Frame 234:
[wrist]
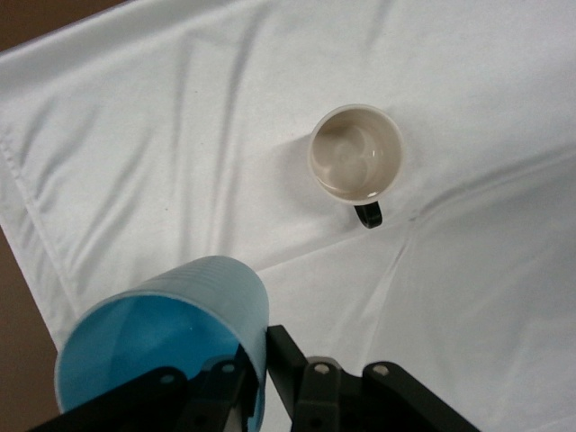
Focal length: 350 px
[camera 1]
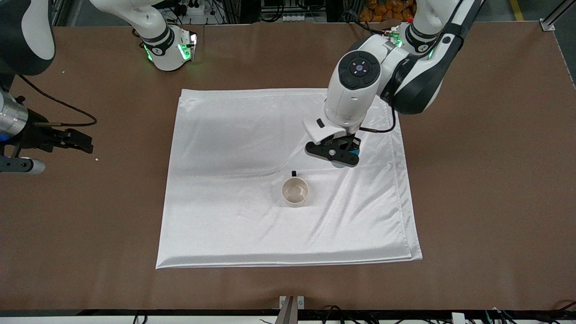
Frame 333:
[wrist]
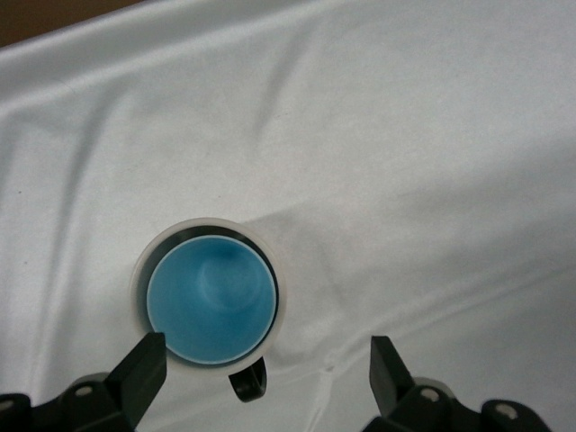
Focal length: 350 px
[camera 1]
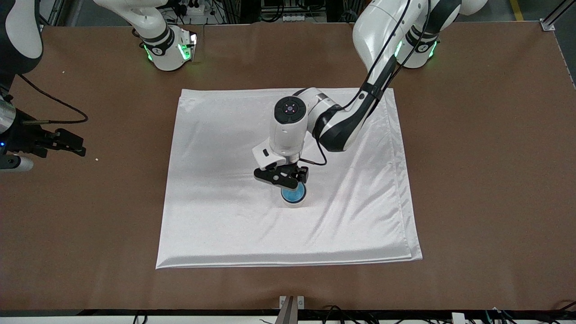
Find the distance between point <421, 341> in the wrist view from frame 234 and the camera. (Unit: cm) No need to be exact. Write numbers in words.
forty-five centimetres
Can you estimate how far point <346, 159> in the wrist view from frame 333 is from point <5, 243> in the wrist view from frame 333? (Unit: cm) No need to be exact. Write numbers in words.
twenty-nine centimetres
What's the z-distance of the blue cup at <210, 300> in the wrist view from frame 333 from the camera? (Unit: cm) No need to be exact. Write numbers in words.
twenty-four centimetres
